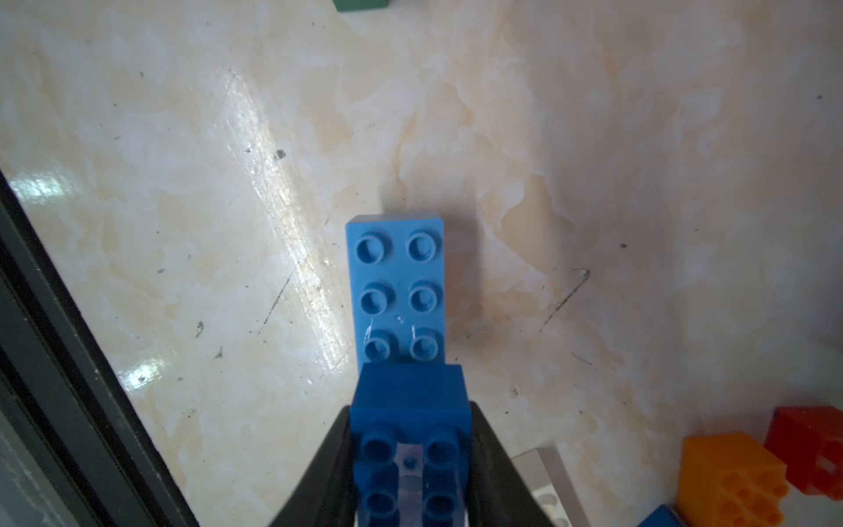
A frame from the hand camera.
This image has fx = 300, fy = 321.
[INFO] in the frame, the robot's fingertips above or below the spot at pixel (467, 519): Above
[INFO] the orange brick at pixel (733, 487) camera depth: 14 cm
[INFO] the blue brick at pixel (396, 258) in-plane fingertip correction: 1 cm to the left / 4 cm up
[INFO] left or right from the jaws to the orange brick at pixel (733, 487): Right
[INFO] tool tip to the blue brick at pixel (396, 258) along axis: 2 cm
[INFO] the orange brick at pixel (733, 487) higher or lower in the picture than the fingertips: Lower
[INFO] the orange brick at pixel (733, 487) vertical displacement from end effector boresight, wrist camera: 7 cm down
